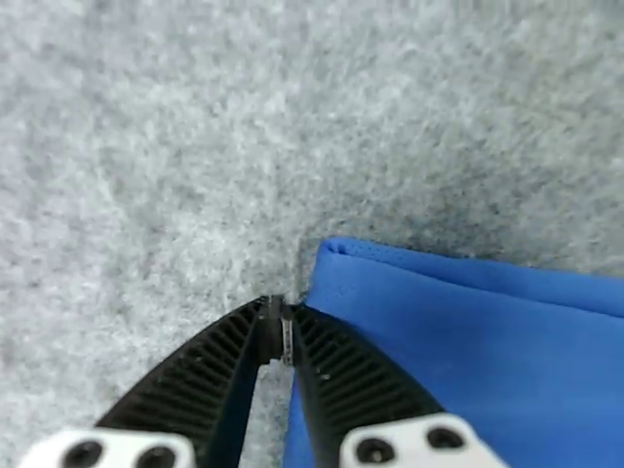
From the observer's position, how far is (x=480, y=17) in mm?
88

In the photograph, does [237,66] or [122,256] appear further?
[122,256]

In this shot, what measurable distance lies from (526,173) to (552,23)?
0.031 meters

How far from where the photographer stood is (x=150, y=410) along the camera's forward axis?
0.277 ft

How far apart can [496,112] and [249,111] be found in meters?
0.054

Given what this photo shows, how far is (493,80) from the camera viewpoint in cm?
9.3

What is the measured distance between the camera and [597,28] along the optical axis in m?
0.089

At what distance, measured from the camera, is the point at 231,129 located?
98 mm

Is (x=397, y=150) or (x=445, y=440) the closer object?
(x=445, y=440)

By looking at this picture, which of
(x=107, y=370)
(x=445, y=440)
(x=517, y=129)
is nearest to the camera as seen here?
(x=445, y=440)

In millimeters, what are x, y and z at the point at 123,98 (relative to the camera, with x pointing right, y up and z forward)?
(-38, 28, 95)

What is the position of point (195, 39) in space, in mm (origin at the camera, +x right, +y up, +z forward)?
(-21, 38, 90)

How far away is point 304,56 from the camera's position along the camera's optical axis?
9.1cm

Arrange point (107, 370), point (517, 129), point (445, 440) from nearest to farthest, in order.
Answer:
point (445, 440), point (517, 129), point (107, 370)

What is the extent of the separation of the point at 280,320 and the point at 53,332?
6.4 cm

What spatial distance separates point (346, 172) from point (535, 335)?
0.226 feet

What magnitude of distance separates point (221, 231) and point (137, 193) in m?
0.021

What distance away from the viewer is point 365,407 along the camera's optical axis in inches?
3.39

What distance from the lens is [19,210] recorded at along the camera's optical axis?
0.107 metres

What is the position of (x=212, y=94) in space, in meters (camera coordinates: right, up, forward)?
(-0.019, 0.029, 0.095)

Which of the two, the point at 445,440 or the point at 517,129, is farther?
the point at 517,129

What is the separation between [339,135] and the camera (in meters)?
0.099

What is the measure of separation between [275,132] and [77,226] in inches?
2.14
